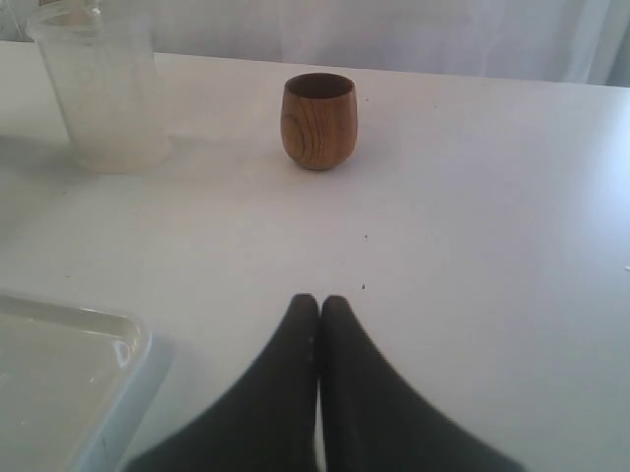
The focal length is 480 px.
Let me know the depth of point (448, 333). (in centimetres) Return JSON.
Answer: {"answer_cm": 33.3}
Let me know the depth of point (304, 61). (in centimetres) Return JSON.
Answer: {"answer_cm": 81.1}
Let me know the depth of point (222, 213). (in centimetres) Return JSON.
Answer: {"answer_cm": 45.2}
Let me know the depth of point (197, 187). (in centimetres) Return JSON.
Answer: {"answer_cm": 48.9}
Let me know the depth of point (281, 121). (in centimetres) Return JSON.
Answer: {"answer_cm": 54.3}
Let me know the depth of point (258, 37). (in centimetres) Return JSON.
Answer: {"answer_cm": 81.4}
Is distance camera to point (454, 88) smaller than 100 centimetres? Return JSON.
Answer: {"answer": true}
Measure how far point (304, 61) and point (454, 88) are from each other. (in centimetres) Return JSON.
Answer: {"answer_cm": 26.0}
